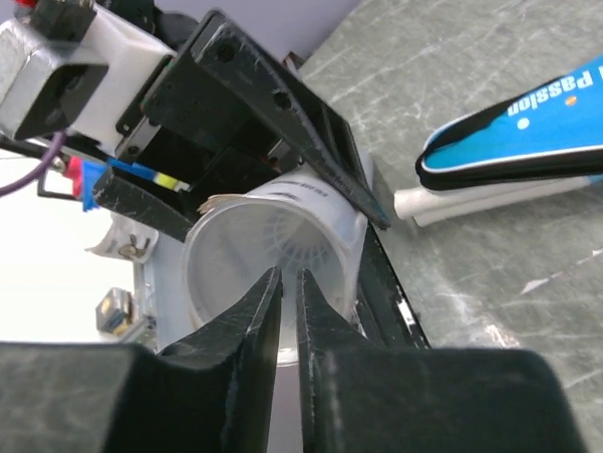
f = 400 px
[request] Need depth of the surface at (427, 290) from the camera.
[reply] Approximately 421 millimeters
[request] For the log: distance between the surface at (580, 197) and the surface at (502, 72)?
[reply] Approximately 167 millimeters
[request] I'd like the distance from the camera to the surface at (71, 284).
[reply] Approximately 2430 millimeters
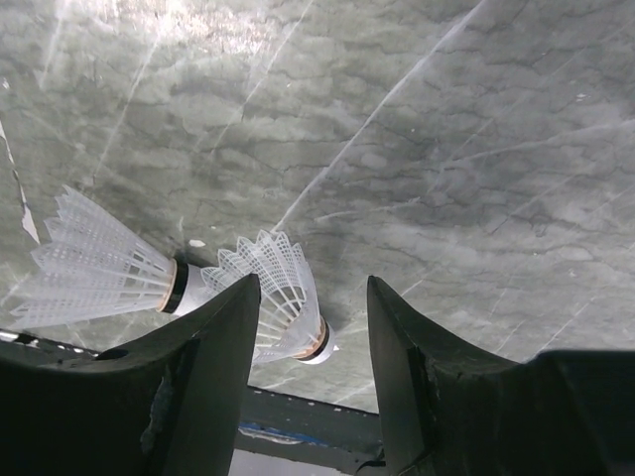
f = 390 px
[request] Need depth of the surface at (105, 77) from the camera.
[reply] Approximately 142 millimeters
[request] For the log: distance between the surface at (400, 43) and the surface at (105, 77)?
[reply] Approximately 107 millimeters
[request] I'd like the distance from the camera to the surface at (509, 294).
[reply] Approximately 197 millimeters
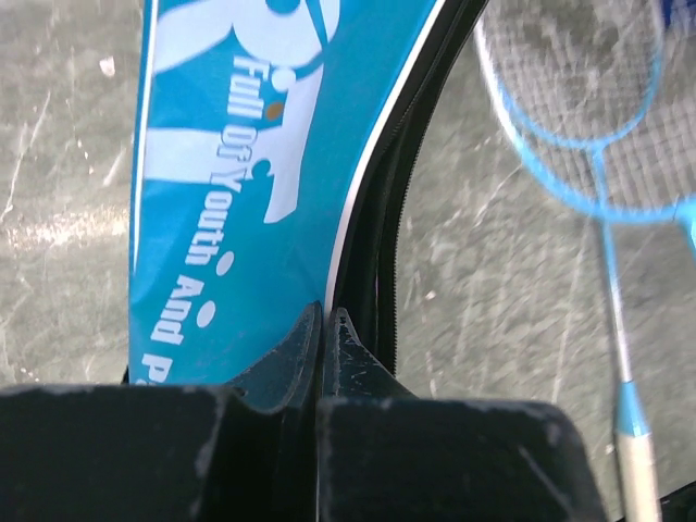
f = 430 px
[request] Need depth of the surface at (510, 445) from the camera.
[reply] Approximately 32 millimeters
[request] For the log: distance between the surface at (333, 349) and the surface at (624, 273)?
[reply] Approximately 387 millimeters
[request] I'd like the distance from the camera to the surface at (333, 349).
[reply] Approximately 102 millimeters
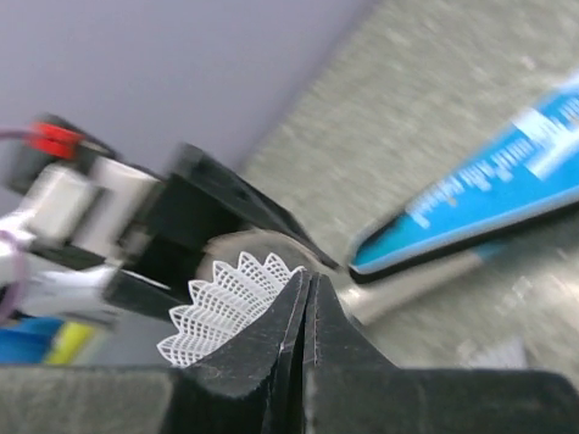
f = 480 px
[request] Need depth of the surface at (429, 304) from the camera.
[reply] Approximately 531 millimeters
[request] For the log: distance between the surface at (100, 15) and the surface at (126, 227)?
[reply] Approximately 469 millimeters
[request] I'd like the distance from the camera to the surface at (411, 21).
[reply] Approximately 744 millimeters
